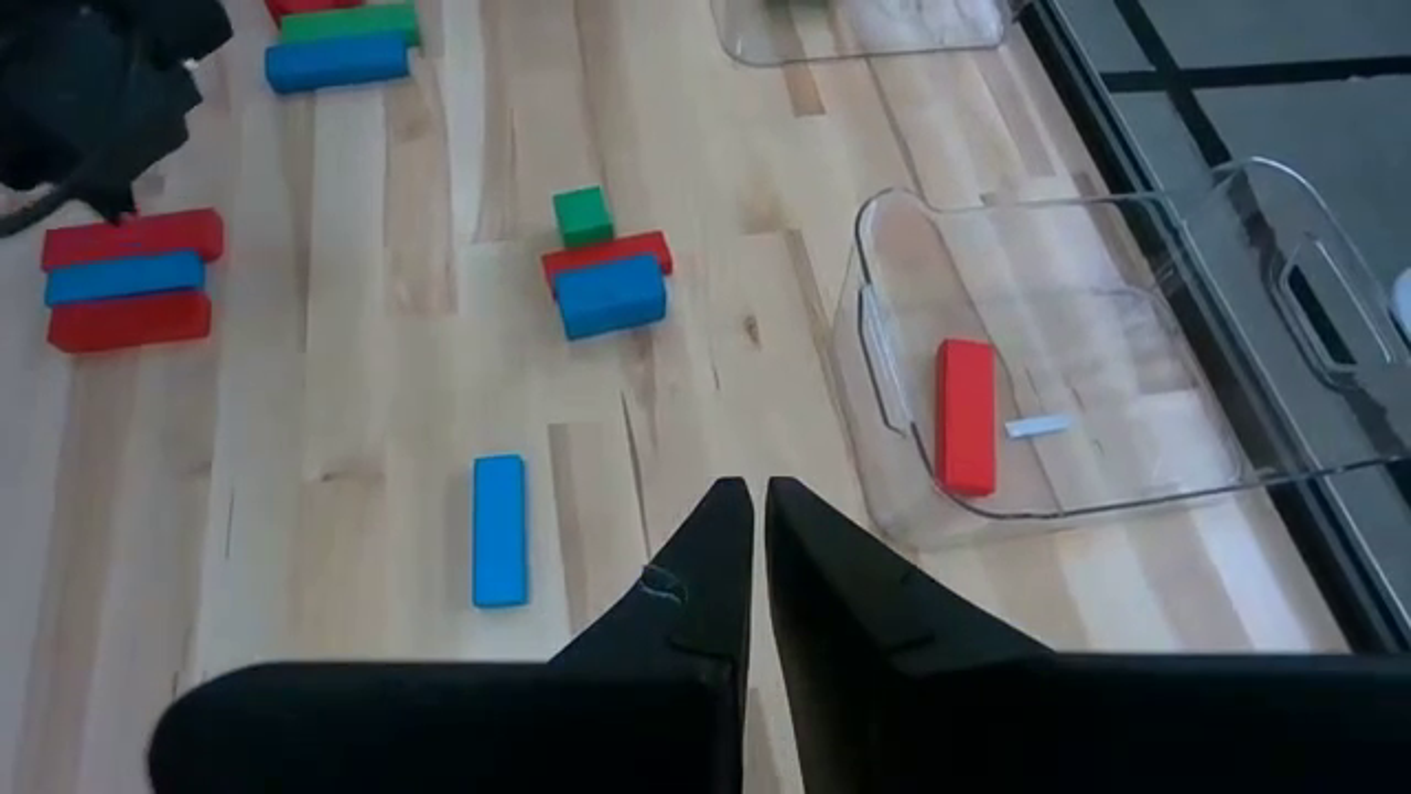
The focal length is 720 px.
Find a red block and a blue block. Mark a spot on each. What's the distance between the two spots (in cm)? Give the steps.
Red block: at (966, 431), depth ≈ 39.4 cm
Blue block: at (497, 510), depth ≈ 36.2 cm
Offset across the image ≈ 25.3 cm
Depth offset = 39.4 - 36.2 = 3.2 cm
Total distance = sqrt(offset across the image^2 + depth offset^2) = sqrt(25.3^2 + 3.2^2) = 25.5 cm
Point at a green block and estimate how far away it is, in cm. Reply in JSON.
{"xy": [580, 206], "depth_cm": 42.8}
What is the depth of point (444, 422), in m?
0.40
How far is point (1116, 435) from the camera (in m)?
0.42
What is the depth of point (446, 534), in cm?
37.0
